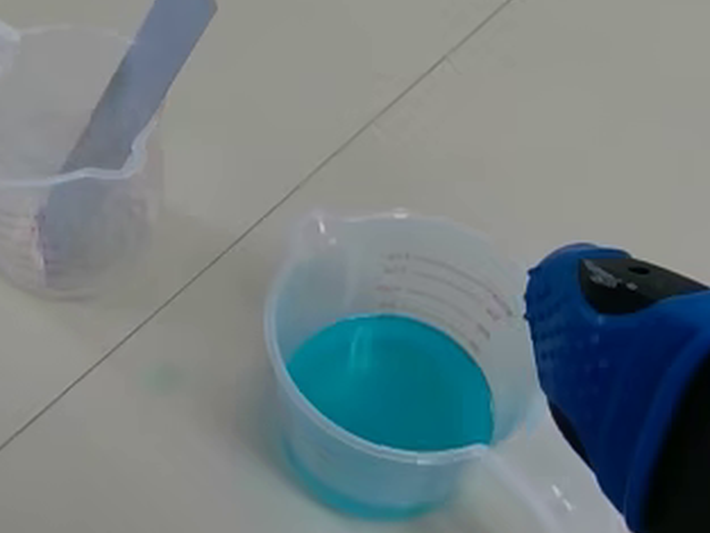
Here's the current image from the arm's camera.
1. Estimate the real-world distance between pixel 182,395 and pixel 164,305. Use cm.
Somewhere around 4.5 cm.
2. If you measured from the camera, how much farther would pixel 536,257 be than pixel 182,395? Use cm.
It's 5.7 cm deeper.
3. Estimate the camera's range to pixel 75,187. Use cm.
The camera is 30.7 cm from pixel 75,187.
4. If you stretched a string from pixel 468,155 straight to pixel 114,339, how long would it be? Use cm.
Estimated: 19.4 cm.
